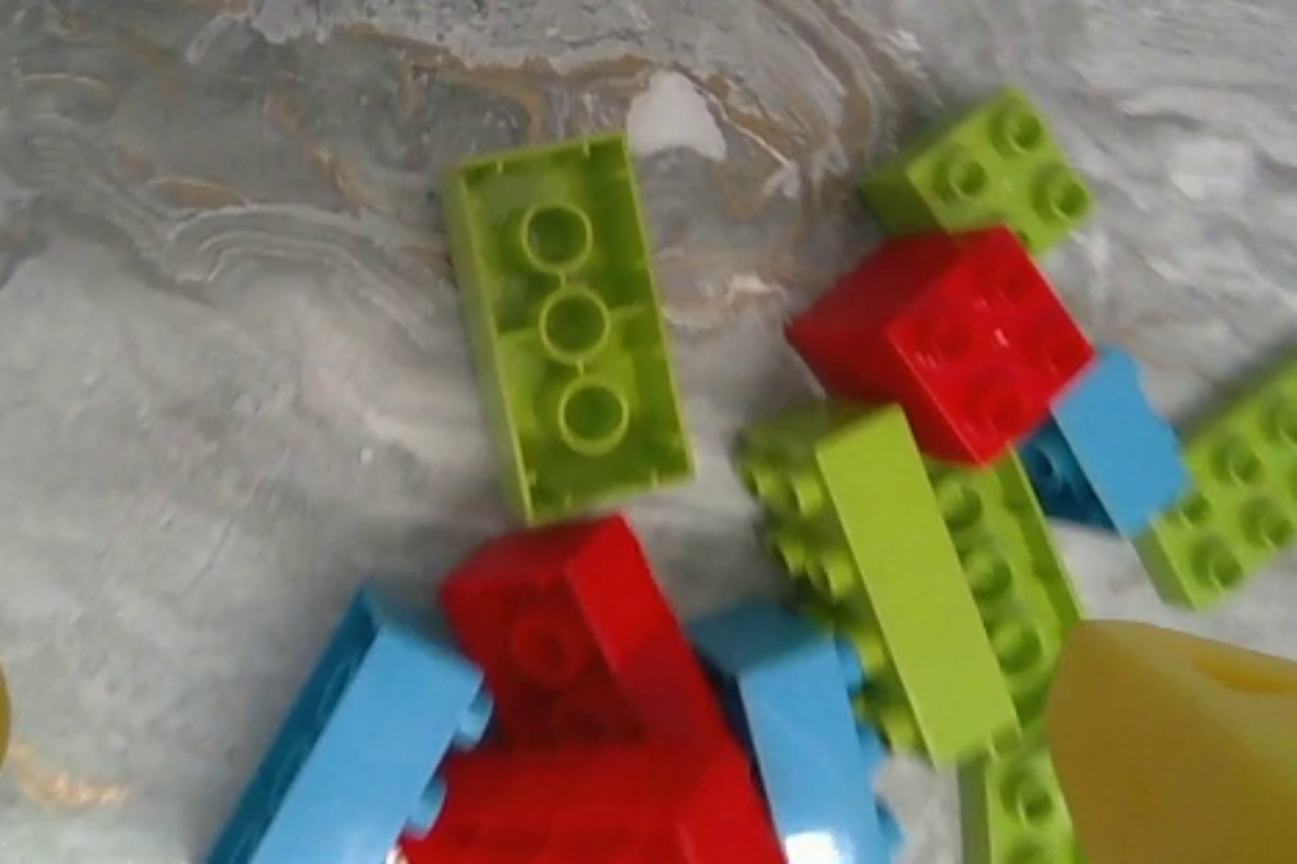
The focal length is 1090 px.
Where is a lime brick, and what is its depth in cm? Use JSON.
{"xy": [567, 323], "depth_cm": 19.6}
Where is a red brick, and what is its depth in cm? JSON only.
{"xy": [579, 634], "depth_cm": 18.2}
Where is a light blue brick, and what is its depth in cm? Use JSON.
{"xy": [337, 773], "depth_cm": 16.9}
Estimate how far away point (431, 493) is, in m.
0.21
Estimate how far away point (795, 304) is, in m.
0.23
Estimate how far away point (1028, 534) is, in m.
0.22
